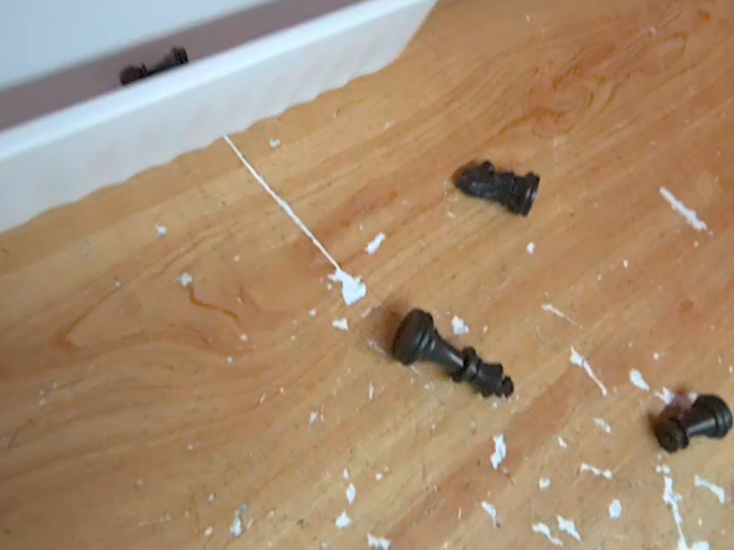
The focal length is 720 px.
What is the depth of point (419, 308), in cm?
26.7
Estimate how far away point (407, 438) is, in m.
0.245
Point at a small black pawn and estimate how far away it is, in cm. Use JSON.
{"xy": [706, 423], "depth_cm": 27.9}
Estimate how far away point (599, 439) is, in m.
0.273
